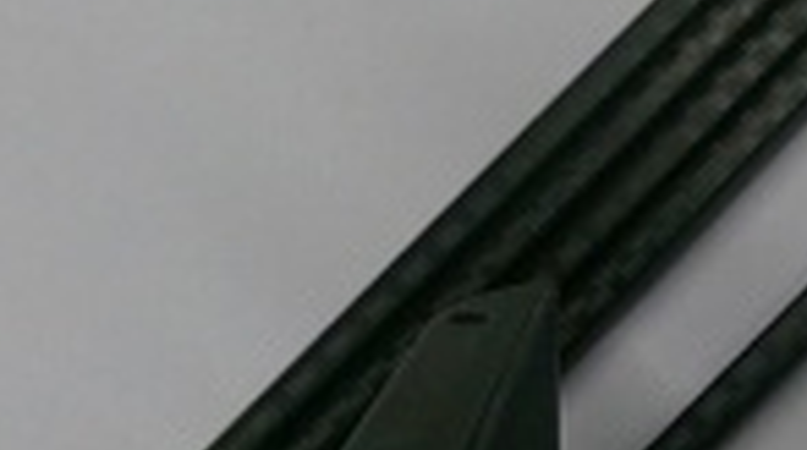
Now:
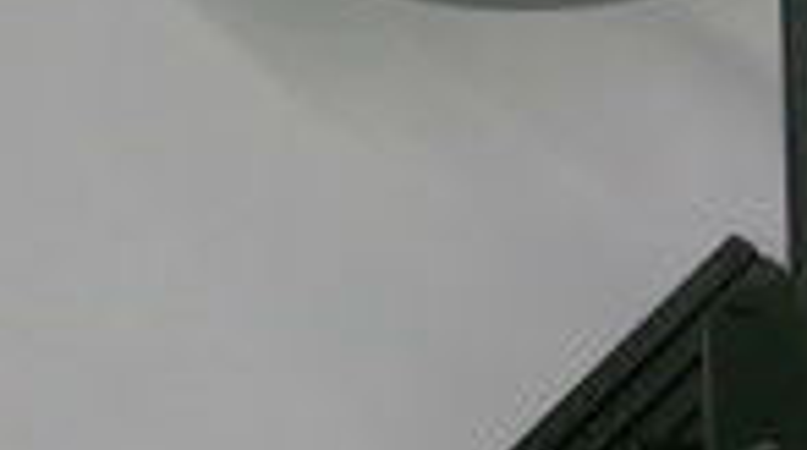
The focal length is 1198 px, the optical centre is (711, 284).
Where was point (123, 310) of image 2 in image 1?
out of view
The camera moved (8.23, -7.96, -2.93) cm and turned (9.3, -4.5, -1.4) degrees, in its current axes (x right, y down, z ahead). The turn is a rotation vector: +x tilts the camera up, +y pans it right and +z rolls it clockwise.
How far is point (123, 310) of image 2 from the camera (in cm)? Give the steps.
Same point in image 1: out of view, so can't triangulate
Estimated depth ≈ 21.4 cm
